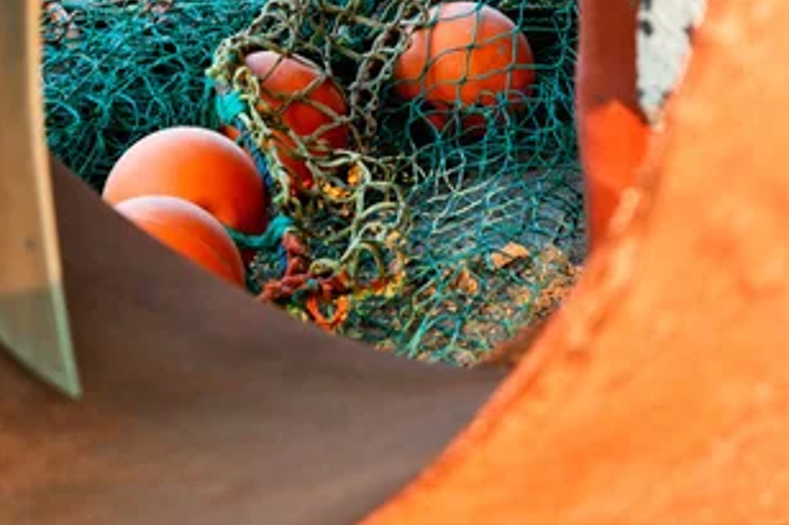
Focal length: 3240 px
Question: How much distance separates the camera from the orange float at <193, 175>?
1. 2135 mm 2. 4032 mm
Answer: 2.

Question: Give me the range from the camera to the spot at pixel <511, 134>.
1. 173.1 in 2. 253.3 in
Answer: 1.

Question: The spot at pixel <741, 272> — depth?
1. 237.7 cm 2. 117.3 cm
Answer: 1.

